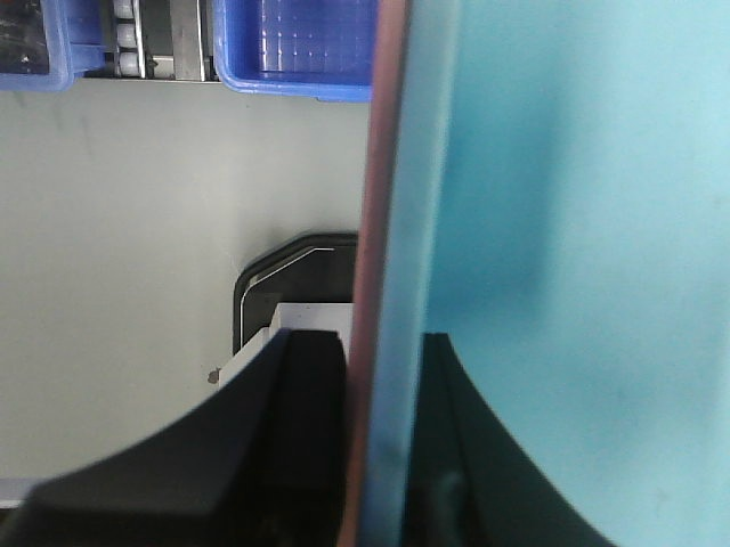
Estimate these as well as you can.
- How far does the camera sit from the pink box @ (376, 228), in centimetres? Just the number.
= 8.8
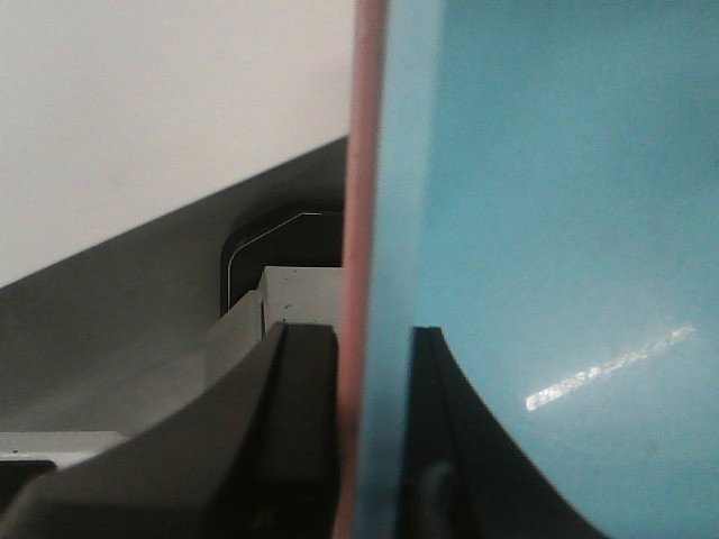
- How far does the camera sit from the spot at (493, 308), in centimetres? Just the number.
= 18.9
